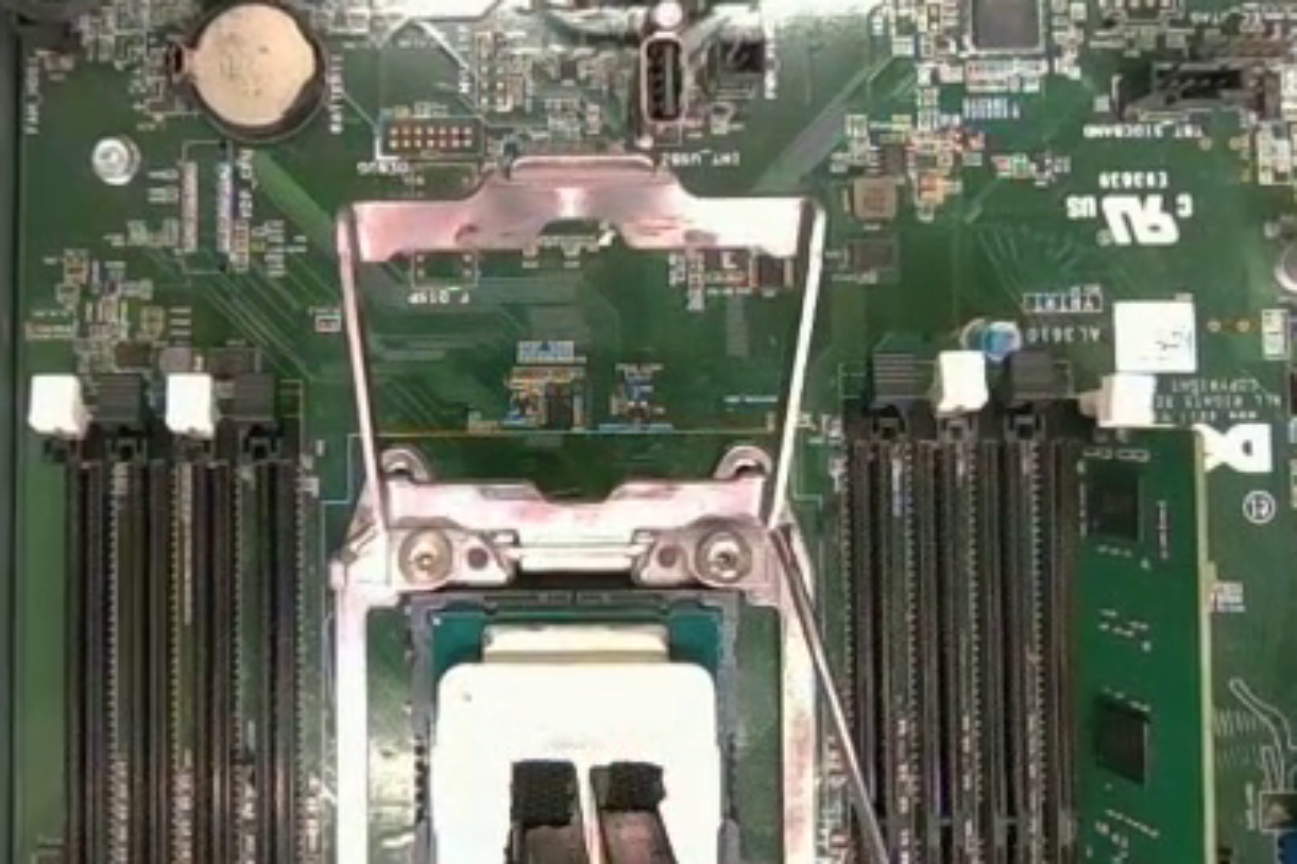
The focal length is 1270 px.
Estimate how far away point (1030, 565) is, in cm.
19.7
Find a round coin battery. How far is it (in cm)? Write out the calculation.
Position in the image: (256, 65)
Edge pixels: (205, 17), (306, 118)
Span in pixels = sqrt((306 - 205)^2 + (118 - 17)^2) = 143 px
True span: about 2.3 cm
Distance = focal length * true span / span in pixels = 1270 * 2.3 / 143 = 20.4 cm
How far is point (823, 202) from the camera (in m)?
0.204
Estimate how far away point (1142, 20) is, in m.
0.206
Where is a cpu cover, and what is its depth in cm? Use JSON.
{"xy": [572, 215], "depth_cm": 19.4}
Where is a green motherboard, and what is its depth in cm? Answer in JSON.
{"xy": [1034, 189], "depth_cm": 20.5}
